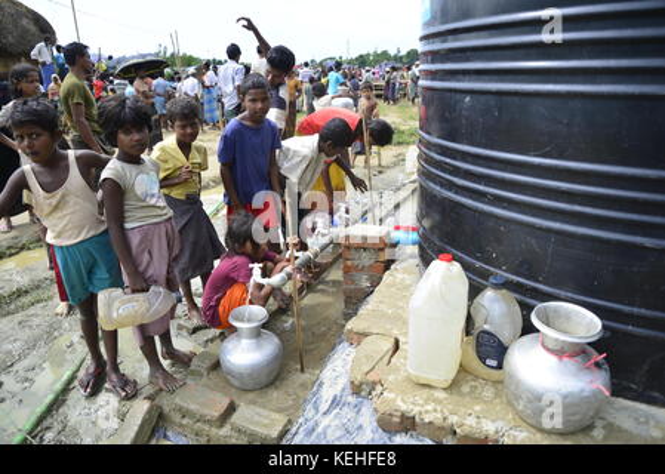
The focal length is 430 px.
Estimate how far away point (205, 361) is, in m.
2.607
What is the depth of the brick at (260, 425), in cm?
215.4
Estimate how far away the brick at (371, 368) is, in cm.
194.3
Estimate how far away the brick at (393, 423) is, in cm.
167.2
